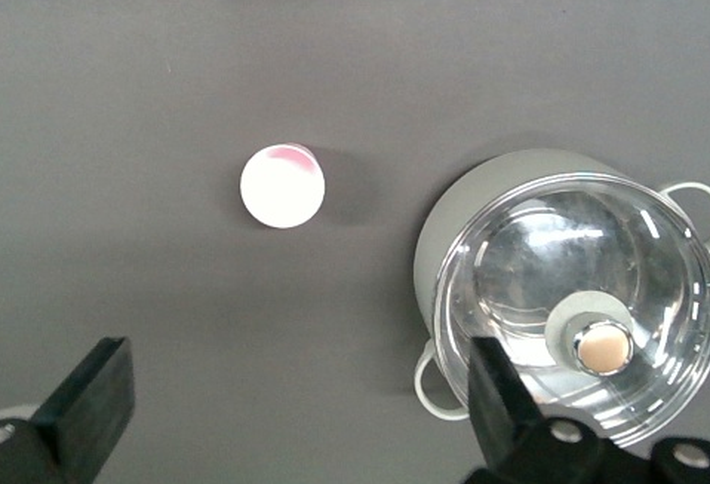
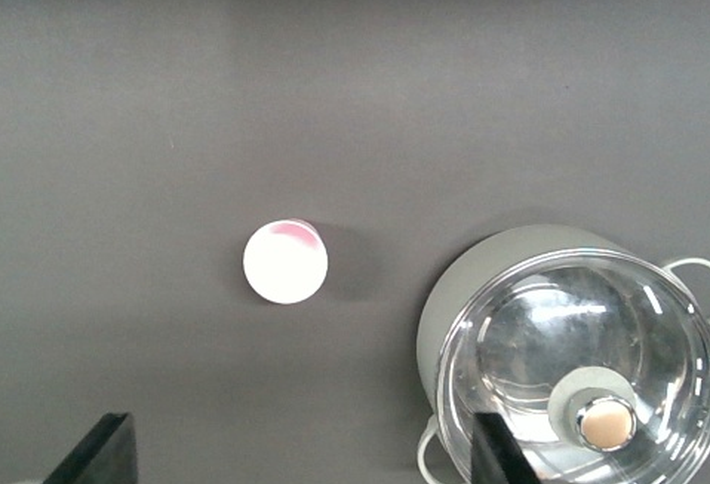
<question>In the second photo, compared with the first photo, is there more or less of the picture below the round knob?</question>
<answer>Less</answer>
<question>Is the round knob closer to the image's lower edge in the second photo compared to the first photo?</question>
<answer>Yes</answer>
